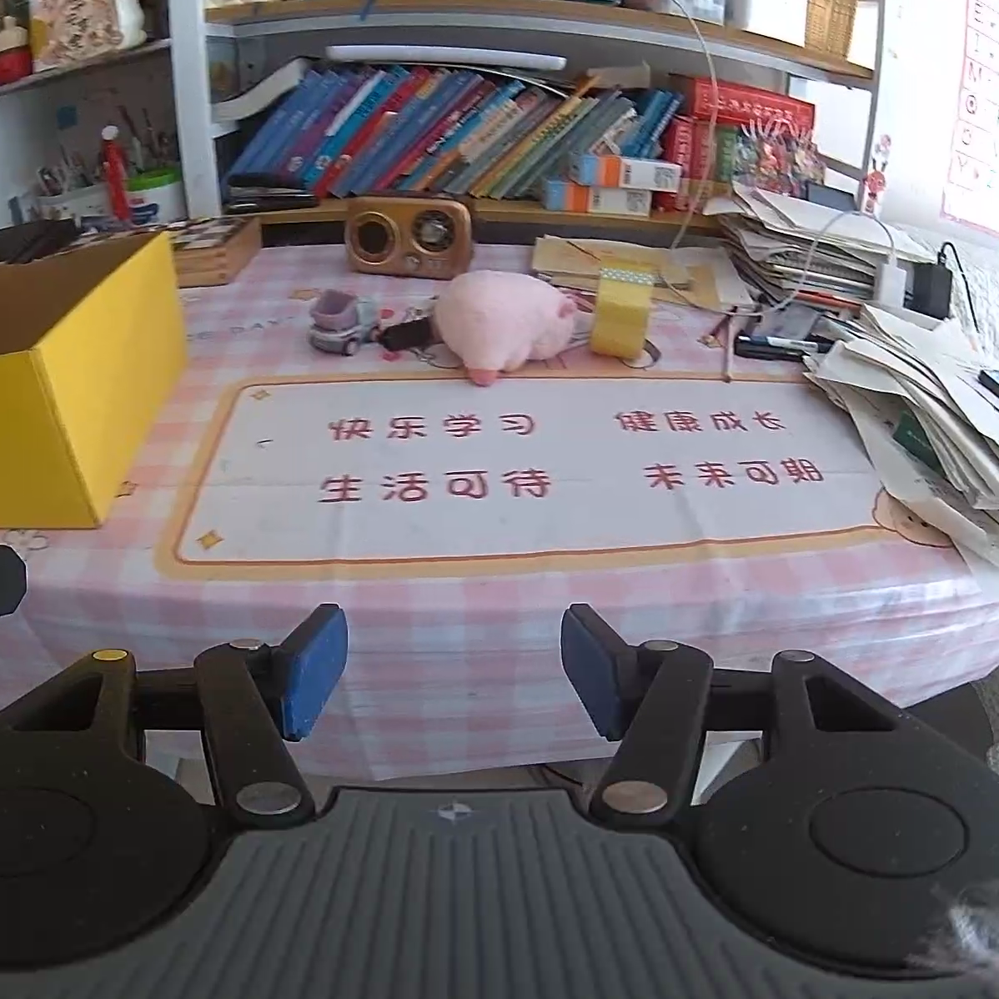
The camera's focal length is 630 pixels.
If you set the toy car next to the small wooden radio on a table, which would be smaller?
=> the toy car
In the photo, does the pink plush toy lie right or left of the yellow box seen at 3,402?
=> right
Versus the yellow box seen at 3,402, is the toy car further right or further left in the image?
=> right
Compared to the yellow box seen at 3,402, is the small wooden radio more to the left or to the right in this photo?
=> right
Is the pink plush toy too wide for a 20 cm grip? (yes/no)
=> no
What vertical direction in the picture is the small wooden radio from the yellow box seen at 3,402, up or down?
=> up
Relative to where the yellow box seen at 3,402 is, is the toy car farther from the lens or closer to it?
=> farther
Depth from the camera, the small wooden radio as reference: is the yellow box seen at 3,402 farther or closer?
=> closer
